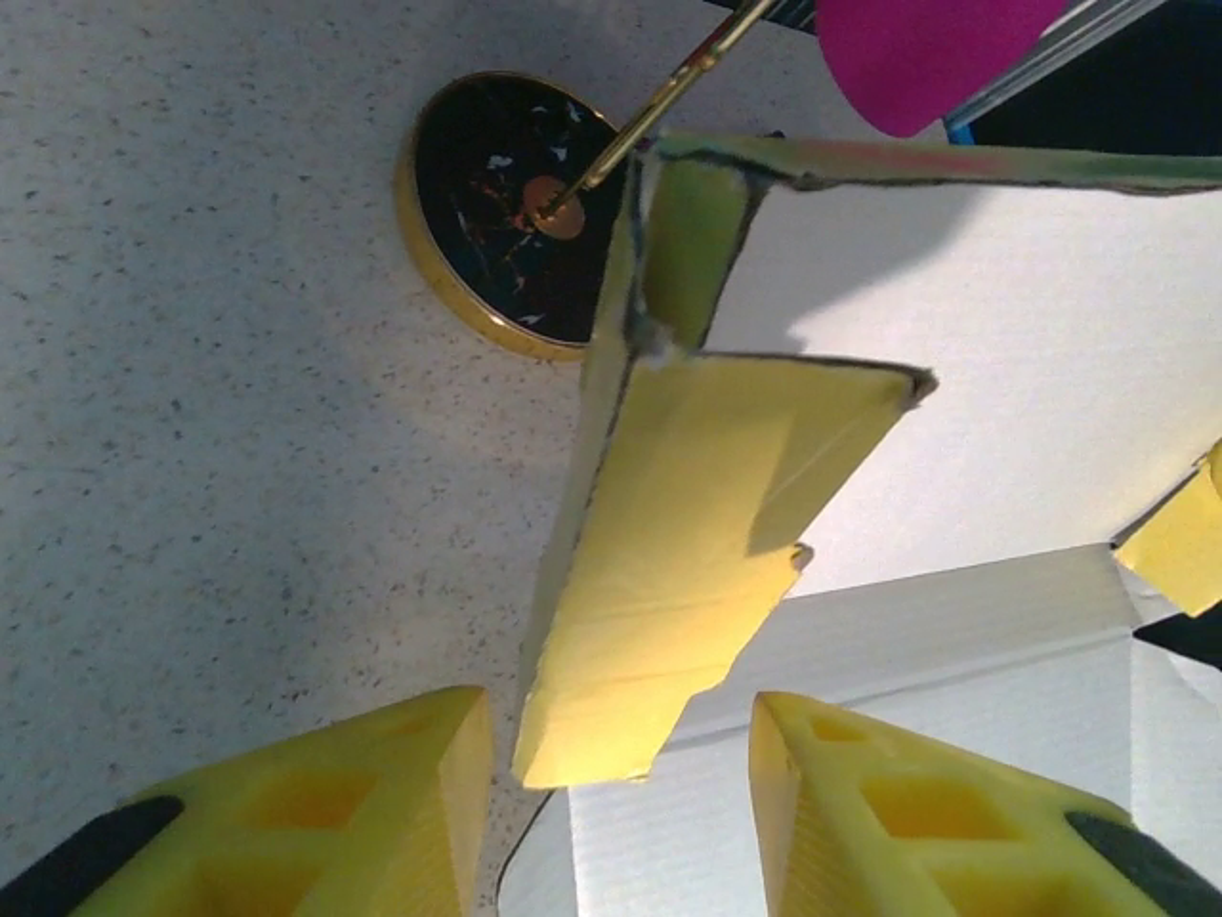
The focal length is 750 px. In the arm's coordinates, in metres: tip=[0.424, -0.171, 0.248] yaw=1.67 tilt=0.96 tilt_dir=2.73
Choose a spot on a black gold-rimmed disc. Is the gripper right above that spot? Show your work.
Black gold-rimmed disc: pixel (499, 142)
Where the gripper would land: (262, 711)
Gap right in the image ≈ 0.066 m
Gap up in the image ≈ 0.274 m
Image right, in the arm's axes = (cos(yaw), sin(yaw)) = (cos(1.67), sin(1.67)) = (-0.099, 0.995)
Image up, in the arm's axes = (-sin(yaw), cos(yaw)) = (-0.995, -0.099)
Move = gap right × image right + gap up × image up = 0.066 × (-0.099, 0.995) + 0.274 × (-0.995, -0.099) = (-0.279, 0.039) m
New position = tip + move = (0.424, -0.171) + (-0.279, 0.039) = (0.145, -0.132) m
Length of the move = √((-0.279)² + 0.039²) = 0.282 m
Lined up (within 0.02 m)? 0.282 ≥ 0.02, so no
